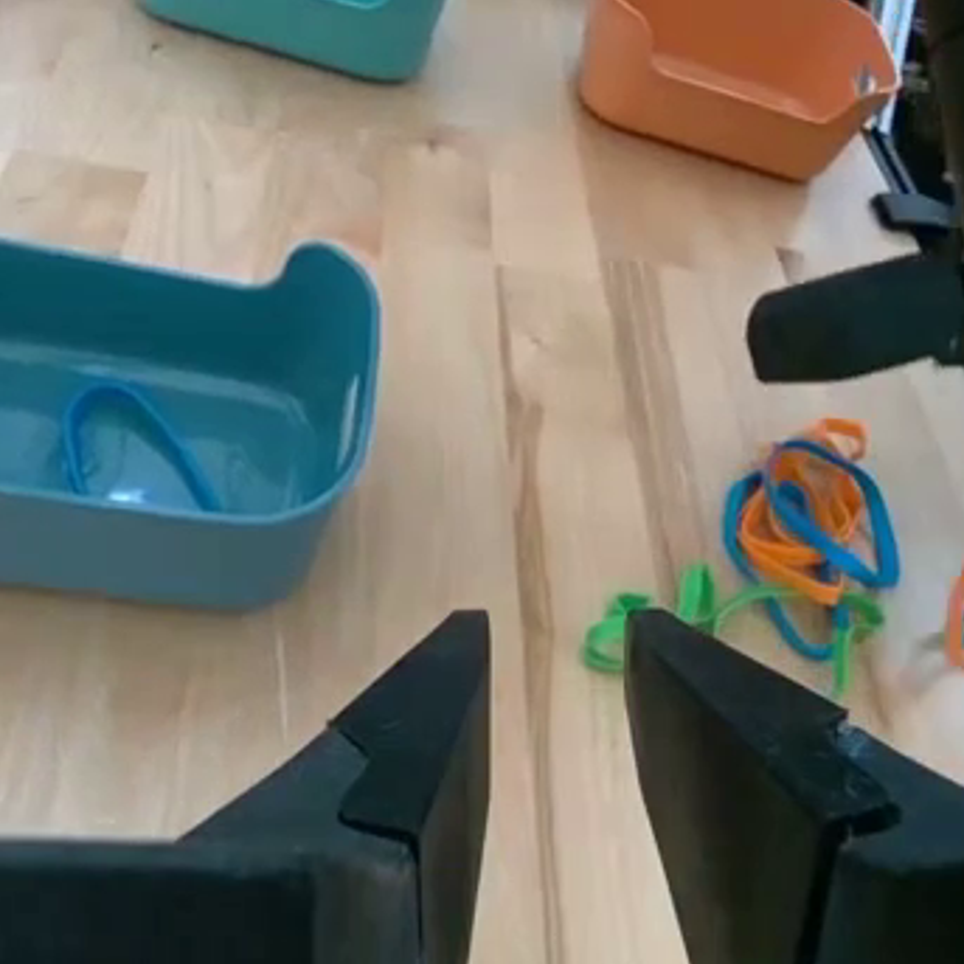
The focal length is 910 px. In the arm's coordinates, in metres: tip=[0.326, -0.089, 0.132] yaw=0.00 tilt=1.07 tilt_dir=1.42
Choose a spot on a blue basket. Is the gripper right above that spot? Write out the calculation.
Blue basket: pixel (21, 389)
Going straight down, the gripper lands at: (363, 957)
Gap right in the picture ≈ -0.118 m
Gap up in the picture ≈ 0.149 m
Picture right, in the arm's axes = (cos(yaw), sin(yaw)) = (cos(0.00), sin(0.00)) = (1.000, 0.000)
Picture up, in the arm's axes = (-sin(yaw), cos(yaw)) = (0.000, 1.000)
Move = gap right × picture right + gap up × picture up = -0.118 × (1.000, 0.000) + 0.149 × (0.000, 1.000) = (-0.118, 0.149) m
New position = tip + move = (0.326, -0.089) + (-0.118, 0.149) = (0.208, 0.060) m
Length of the move = √((-0.118)² + 0.149²) = 0.190 m
Lined up (within 0.02 m)? 0.190 ≥ 0.02, so no
